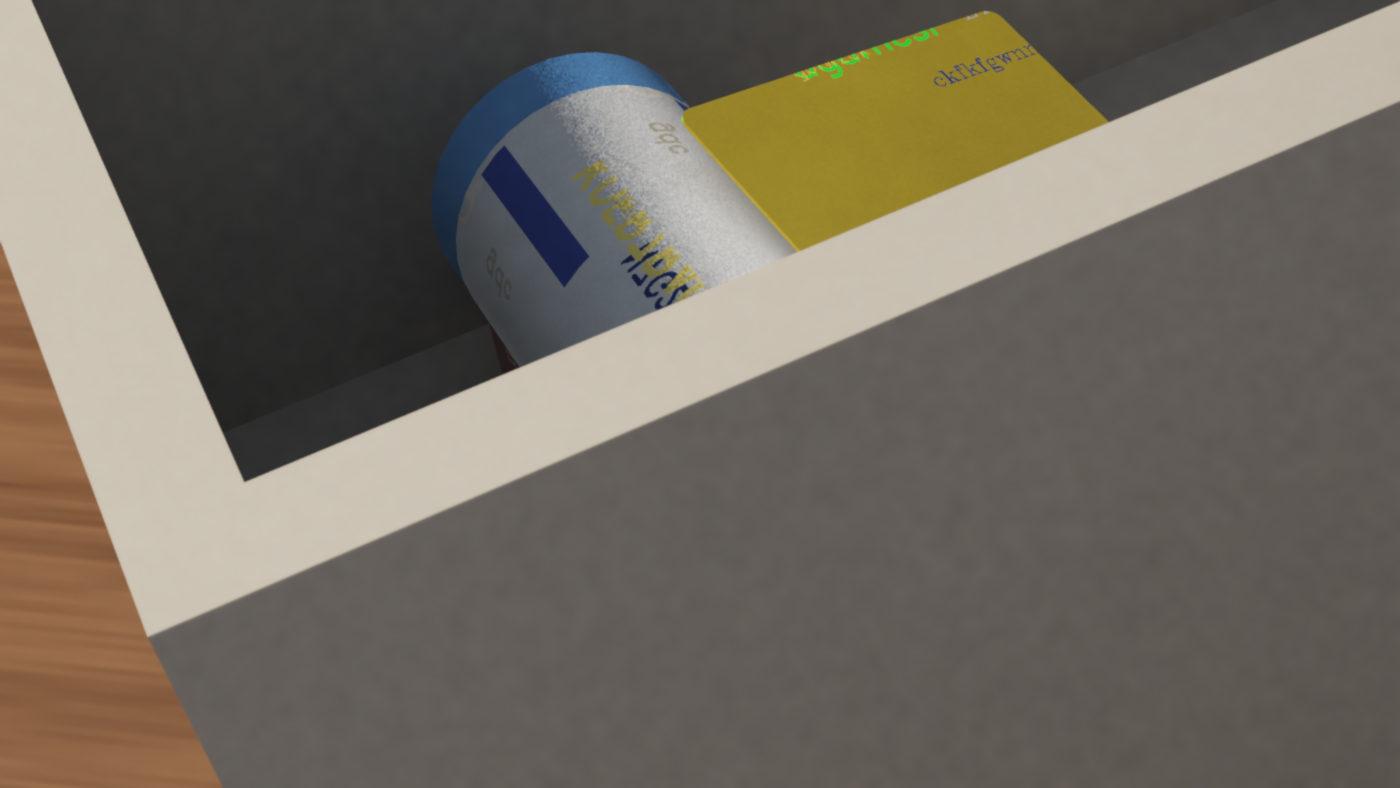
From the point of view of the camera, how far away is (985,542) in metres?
0.258

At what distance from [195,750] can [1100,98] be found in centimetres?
28.3

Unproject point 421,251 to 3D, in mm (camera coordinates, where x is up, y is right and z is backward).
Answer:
(34, -66, -520)

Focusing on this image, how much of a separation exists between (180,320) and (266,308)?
0.020 m

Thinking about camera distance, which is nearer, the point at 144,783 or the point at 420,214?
the point at 144,783

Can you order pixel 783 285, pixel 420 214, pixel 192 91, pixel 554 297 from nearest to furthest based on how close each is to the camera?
pixel 783 285, pixel 554 297, pixel 192 91, pixel 420 214

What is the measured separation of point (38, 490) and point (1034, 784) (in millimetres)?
308

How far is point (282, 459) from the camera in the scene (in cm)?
52.1

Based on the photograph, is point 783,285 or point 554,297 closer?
point 783,285

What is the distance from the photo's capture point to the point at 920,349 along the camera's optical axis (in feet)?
0.754

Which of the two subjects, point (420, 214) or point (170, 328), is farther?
point (420, 214)

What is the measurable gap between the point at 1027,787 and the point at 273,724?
0.388ft

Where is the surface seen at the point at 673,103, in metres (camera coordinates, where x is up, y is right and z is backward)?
(0.060, -0.005, -0.451)

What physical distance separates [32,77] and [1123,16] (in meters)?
0.363

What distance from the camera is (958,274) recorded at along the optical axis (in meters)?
0.228

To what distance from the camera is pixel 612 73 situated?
0.453 metres

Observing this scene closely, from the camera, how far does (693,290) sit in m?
0.394

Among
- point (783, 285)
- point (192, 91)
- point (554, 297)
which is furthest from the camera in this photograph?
point (192, 91)

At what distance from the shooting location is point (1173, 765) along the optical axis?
31.4cm

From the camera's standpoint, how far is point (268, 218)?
0.495m

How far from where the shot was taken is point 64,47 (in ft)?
1.459

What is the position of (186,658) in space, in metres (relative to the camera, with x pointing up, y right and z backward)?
(-0.025, -0.049, -0.212)

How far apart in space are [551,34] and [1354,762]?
0.248 metres
